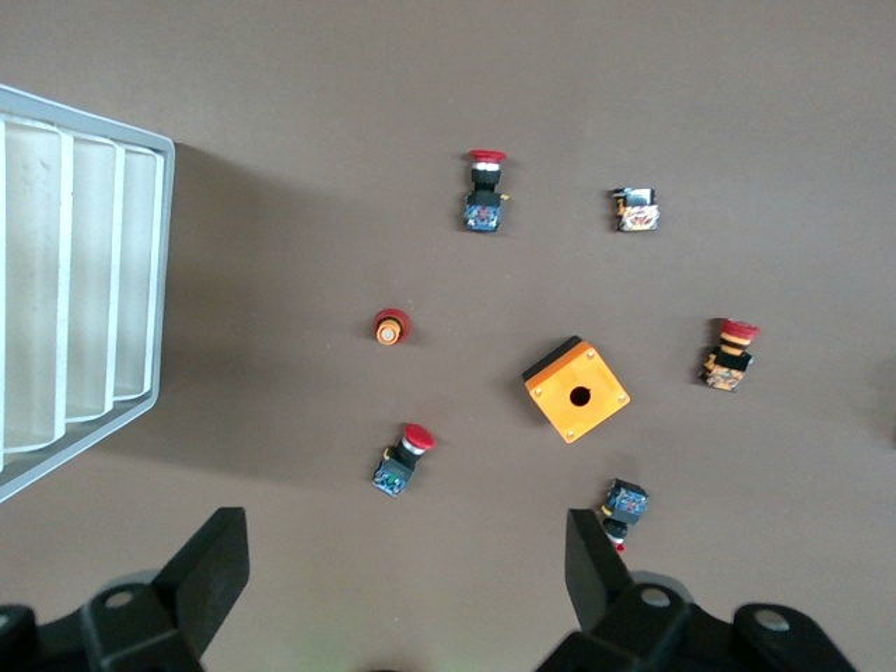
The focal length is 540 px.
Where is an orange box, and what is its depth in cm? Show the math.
Location: (574, 388)
Edge pixels: (549, 353), (598, 422)
Size in the image = √((598 - 549)² + (422 - 353)²) = 85 px
Actual size ≈ 9.1 cm
Distance from the camera = focal length × actual size / size in the image = 540 × 9.1 / 85 = 57.8 cm
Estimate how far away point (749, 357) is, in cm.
58.3
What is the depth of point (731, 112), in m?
0.555
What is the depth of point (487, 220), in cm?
54.6
